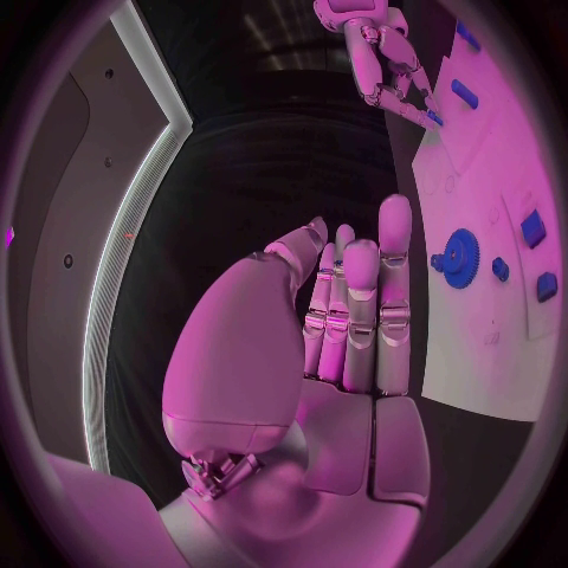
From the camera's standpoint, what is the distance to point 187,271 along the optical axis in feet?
2.39

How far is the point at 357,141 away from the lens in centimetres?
70.6

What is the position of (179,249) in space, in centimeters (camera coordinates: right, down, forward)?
(-60.7, -15.9, 78.2)

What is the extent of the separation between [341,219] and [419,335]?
50.5cm

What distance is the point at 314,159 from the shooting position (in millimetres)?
734

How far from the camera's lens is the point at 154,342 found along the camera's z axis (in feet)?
2.14

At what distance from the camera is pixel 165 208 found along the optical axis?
0.93 m

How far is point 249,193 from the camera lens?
76.6cm

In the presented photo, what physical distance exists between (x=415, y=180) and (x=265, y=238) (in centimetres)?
56.5

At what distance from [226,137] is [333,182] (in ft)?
2.89

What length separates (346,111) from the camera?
771mm

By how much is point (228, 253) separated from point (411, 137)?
29.57 inches

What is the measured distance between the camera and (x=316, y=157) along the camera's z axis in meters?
0.73

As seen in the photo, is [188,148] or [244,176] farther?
[188,148]

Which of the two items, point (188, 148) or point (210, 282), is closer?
point (210, 282)

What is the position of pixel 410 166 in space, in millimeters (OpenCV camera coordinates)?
(317, -242, 295)

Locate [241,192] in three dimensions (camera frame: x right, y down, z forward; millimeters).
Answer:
(-235, -390, 778)

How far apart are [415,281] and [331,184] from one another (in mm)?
564

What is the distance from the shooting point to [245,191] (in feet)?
2.54

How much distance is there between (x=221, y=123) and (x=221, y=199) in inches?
31.25

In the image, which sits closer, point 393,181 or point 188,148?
point 393,181
